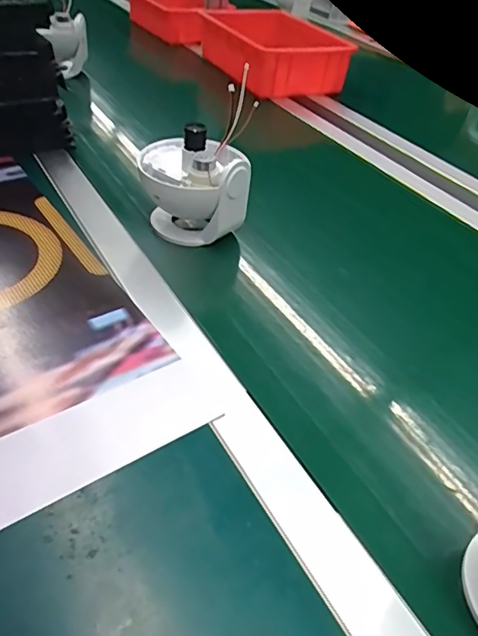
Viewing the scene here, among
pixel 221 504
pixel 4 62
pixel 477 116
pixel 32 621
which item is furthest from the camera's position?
pixel 477 116

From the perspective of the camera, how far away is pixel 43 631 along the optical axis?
10.73 inches

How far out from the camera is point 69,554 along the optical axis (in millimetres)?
301

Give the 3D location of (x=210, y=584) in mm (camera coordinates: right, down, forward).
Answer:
(-17, 153, 295)

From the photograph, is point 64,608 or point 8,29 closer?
point 64,608

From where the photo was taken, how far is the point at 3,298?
1.504 ft

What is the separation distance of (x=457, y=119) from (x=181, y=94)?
2.964 feet

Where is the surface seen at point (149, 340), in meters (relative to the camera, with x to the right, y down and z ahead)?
(-0.076, 0.019, 0.437)

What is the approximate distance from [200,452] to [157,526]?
0.198 ft

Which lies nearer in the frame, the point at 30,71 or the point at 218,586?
the point at 218,586

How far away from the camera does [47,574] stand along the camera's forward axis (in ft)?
0.956

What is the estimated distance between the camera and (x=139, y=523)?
12.55 inches

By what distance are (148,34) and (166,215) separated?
85.7 cm

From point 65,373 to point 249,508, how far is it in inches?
6.96

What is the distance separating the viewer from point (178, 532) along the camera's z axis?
317 millimetres

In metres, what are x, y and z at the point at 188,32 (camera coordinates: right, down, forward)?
(-0.108, -0.615, 1.102)

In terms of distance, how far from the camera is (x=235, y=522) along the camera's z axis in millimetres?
326

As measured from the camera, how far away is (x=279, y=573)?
301mm

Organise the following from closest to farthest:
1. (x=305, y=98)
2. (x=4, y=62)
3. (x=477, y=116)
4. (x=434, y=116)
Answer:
(x=4, y=62) → (x=305, y=98) → (x=477, y=116) → (x=434, y=116)

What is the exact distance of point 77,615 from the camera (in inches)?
10.99

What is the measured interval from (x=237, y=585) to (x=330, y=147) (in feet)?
2.640

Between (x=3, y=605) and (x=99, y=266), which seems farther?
(x=99, y=266)

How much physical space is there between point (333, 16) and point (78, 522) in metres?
1.584
